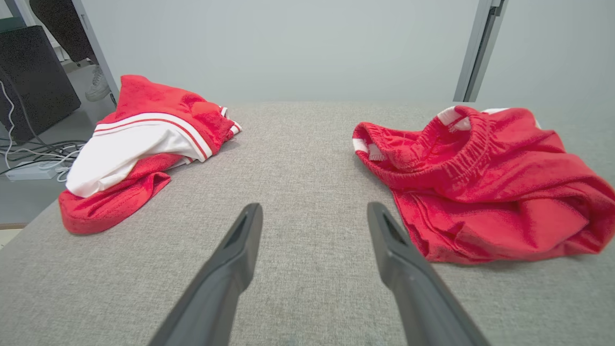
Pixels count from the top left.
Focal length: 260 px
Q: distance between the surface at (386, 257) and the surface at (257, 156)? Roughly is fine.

25cm

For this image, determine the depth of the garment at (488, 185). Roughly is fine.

19cm

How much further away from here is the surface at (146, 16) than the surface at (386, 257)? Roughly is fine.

61cm

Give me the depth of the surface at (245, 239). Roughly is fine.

8cm

